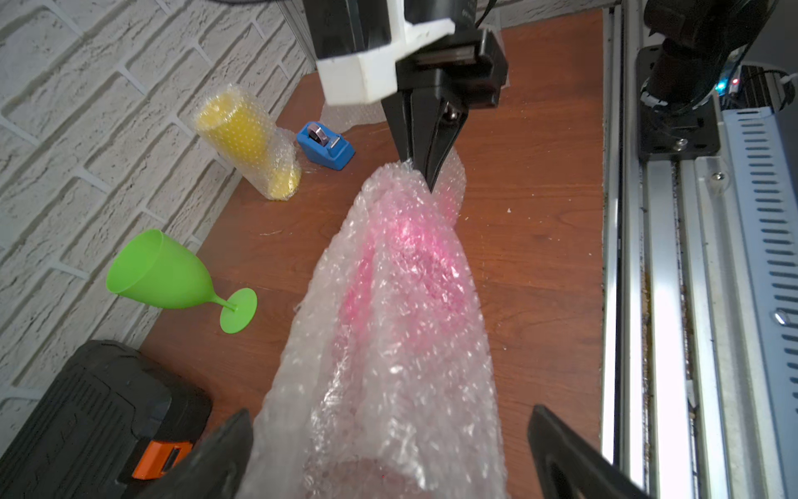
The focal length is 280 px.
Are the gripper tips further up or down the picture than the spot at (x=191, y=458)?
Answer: Up.
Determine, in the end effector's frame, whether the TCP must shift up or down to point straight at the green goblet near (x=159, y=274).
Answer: Down.
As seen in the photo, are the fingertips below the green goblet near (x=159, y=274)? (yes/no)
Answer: Yes.
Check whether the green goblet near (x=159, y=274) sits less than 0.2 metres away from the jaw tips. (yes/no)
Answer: No.
